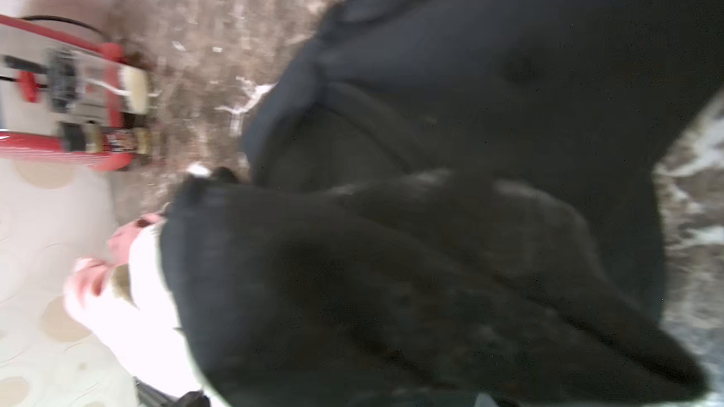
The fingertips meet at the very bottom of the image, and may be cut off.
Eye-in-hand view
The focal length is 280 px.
Hey, is the off-white cap at 146,326 within 0.54 m of your fingertips right now?
A) Yes B) No
Answer:
A
How far away from the fingertips is the pink cap at 87,282?
A) 3.34 m B) 0.40 m C) 0.81 m D) 1.64 m
Answer:
B
